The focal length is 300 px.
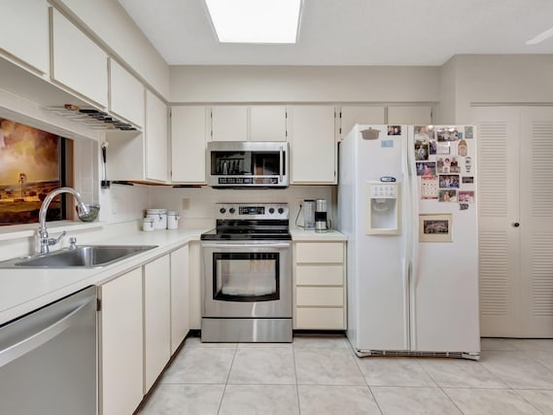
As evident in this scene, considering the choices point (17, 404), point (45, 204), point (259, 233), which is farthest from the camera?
point (259, 233)

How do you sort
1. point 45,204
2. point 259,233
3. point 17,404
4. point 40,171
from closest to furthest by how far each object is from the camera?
point 17,404, point 45,204, point 40,171, point 259,233

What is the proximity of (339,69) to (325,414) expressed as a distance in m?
2.70

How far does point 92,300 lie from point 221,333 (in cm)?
147

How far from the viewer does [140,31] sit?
2214mm

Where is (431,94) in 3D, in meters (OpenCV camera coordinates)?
(1.45, -1.05, 2.79)

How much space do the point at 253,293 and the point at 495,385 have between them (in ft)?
5.73

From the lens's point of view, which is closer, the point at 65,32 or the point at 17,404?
the point at 17,404

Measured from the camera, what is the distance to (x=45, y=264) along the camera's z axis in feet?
5.08

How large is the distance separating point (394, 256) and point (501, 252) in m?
1.09

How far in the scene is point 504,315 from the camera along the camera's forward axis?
2524 mm

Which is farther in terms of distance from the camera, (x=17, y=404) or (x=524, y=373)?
(x=524, y=373)

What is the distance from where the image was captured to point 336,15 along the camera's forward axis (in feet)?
6.71

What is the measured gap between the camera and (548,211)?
250 centimetres

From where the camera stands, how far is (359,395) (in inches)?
70.7

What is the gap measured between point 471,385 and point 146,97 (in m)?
3.05

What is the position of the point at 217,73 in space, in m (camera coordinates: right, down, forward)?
(-0.55, -1.25, 2.81)

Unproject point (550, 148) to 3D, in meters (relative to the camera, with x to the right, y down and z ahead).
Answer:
(2.31, -0.50, 2.50)

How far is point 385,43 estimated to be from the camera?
2392 millimetres

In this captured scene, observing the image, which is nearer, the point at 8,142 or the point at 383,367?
the point at 8,142

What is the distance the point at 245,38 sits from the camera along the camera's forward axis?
2.26 metres

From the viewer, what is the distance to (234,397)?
1.79 metres

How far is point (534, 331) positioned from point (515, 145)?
1585 mm
